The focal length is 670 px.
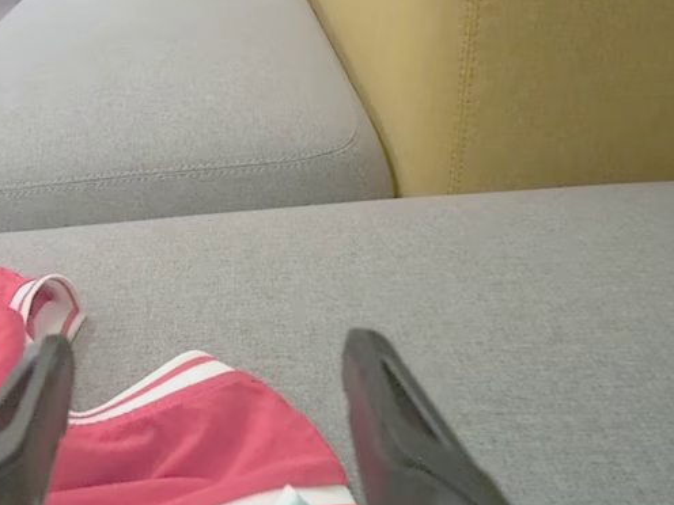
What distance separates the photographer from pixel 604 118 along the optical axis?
0.55 m

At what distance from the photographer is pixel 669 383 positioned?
288 mm

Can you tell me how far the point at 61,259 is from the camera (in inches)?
14.88

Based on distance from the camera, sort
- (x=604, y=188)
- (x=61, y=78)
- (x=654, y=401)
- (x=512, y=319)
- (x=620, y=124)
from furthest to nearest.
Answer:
(x=61, y=78)
(x=620, y=124)
(x=604, y=188)
(x=512, y=319)
(x=654, y=401)

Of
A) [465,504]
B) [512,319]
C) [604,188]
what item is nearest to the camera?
[465,504]

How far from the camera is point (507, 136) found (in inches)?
21.82

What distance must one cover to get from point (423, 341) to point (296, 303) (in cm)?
6.2

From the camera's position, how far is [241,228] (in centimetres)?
41.2

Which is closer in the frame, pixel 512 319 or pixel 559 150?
pixel 512 319

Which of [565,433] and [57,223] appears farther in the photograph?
[57,223]

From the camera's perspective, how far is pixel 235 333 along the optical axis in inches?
12.02

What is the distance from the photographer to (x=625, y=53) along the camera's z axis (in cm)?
52.0

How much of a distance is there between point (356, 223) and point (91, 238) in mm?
165

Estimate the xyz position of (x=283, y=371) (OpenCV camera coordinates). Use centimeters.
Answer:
(-2.3, 5.1, 28.4)

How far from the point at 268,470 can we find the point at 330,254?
0.568 feet

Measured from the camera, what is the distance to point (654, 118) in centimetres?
55.0

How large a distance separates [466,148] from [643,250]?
0.21 m

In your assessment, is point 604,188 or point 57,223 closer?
point 604,188

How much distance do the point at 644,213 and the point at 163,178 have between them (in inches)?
14.31

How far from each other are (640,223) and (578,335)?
0.13 m

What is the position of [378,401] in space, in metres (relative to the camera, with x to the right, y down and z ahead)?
(0.005, 0.020, 0.093)

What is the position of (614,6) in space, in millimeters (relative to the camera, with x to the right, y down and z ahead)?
(182, -164, 503)

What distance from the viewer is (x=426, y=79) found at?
57.8cm
